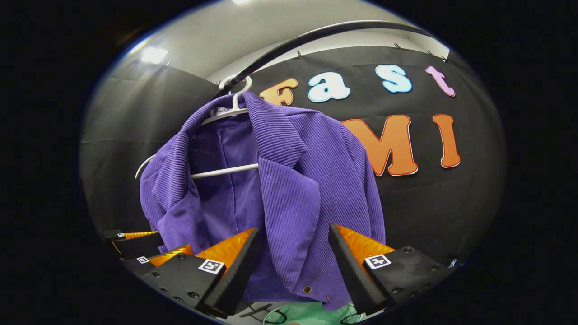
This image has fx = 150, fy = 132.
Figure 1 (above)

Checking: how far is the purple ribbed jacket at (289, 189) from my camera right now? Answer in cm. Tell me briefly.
17.0 centimetres from the camera.
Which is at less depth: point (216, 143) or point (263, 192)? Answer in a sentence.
The nearer one is point (263, 192).
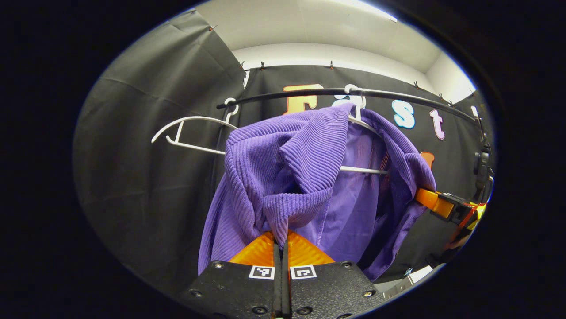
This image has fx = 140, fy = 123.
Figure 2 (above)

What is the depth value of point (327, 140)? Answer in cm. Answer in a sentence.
The depth is 13.6 centimetres.
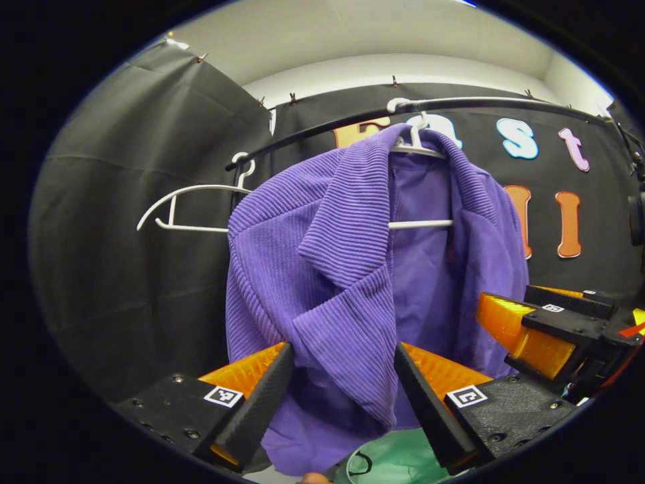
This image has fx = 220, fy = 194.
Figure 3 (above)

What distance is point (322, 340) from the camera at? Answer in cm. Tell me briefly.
Maybe 12.8 centimetres.
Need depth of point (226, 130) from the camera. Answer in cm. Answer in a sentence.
Point (226, 130) sits about 69.5 centimetres away.
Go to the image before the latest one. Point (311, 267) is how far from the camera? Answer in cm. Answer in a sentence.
That's 6.1 centimetres.
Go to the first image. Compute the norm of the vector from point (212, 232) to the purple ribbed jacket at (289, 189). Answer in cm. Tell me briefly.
Just about 17.7 centimetres.
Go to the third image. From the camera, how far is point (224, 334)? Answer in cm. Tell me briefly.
Around 59.5 centimetres.
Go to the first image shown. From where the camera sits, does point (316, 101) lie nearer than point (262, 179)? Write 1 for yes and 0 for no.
0
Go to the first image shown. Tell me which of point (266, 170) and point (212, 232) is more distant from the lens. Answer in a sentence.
Point (212, 232) lies farther out.
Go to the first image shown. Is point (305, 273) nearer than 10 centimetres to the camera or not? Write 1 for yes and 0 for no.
0
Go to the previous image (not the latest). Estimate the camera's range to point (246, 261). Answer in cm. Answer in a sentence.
The depth is 7.1 centimetres.
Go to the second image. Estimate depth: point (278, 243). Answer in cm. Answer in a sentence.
Its depth is about 10.0 centimetres.
